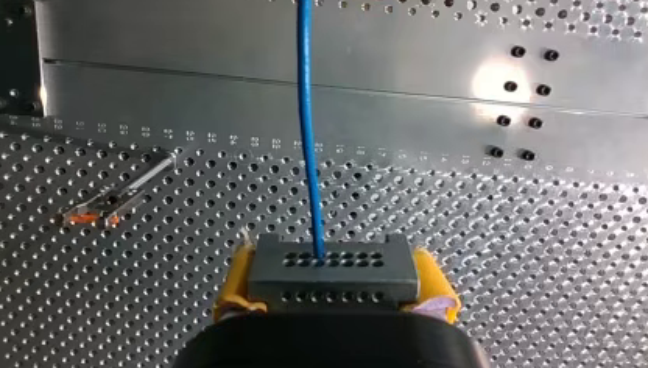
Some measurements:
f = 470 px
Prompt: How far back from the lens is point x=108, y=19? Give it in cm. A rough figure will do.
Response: around 41 centimetres

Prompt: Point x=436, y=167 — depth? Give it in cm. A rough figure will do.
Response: around 45 centimetres

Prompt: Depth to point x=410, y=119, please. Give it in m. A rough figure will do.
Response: around 0.43 metres

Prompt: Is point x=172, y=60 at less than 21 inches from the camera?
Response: yes

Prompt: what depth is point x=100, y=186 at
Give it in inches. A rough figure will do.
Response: around 18 inches

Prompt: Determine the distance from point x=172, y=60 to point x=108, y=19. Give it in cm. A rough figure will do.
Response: around 6 centimetres

